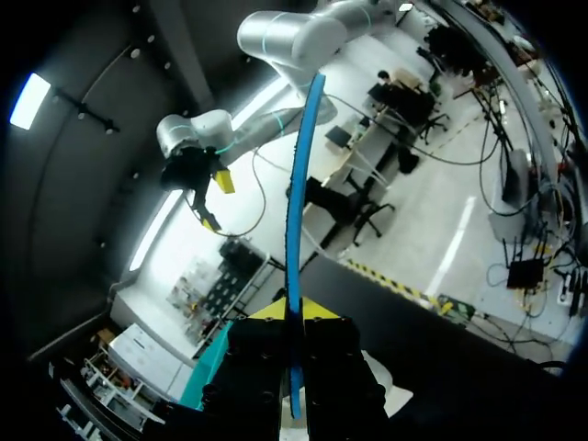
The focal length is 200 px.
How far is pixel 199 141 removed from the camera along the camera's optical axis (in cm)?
42.0

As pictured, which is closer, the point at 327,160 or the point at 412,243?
the point at 412,243

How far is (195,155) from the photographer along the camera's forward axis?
0.313m

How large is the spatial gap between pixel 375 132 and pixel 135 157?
14.119ft

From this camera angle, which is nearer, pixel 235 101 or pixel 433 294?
pixel 433 294

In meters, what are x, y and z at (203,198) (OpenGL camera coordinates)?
(-0.186, 0.055, -0.363)

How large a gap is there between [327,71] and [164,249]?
16.004ft

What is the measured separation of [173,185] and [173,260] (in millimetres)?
3392

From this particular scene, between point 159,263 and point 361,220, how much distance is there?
3518 mm

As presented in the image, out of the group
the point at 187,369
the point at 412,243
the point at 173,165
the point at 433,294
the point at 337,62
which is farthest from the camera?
the point at 337,62

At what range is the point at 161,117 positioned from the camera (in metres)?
2.024

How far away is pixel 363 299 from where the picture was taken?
1.245 ft

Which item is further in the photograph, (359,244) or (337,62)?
(337,62)

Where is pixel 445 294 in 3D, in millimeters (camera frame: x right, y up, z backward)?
(872, -400, -825)

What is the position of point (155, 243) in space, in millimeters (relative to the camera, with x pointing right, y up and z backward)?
(-2615, -326, -2960)

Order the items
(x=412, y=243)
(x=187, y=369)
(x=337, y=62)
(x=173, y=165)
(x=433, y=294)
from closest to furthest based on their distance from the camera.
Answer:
1. (x=173, y=165)
2. (x=433, y=294)
3. (x=412, y=243)
4. (x=187, y=369)
5. (x=337, y=62)

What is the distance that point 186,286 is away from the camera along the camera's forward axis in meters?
2.954

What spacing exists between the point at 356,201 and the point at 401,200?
22.25 inches

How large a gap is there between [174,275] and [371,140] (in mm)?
4526

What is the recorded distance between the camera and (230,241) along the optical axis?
8.808 ft

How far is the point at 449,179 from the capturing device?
1386 millimetres

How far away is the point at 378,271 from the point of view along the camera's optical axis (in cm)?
160.8

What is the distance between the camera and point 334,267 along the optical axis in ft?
2.038
